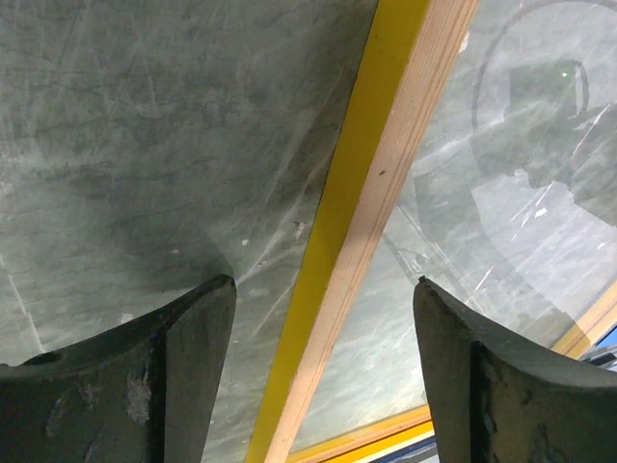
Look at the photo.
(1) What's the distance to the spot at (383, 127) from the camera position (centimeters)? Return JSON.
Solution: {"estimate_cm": 12.0}
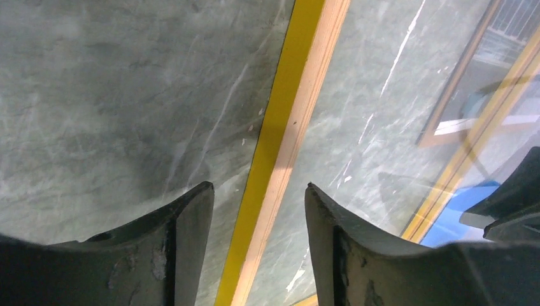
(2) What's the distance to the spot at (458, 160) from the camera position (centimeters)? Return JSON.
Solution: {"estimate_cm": 39.8}
